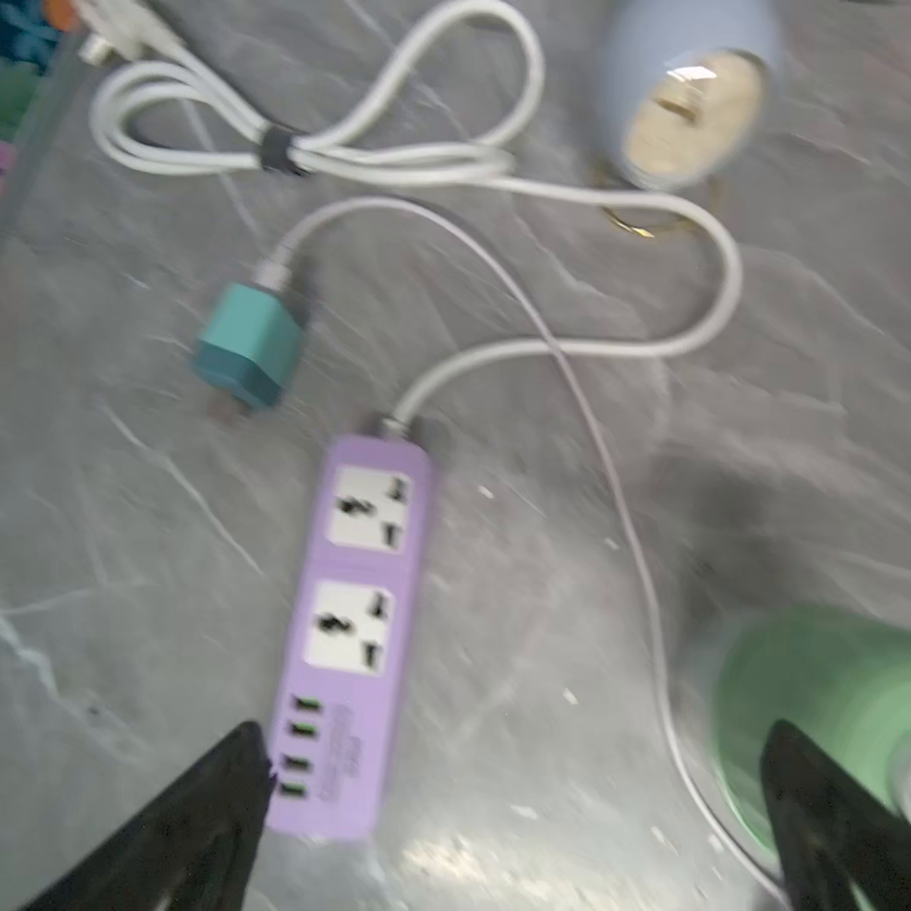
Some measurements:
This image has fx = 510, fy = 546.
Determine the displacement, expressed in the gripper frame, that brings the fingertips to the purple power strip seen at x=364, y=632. 7.0 cm left, 7.7 cm down and 10.6 cm forward
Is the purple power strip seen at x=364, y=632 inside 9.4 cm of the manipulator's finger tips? no
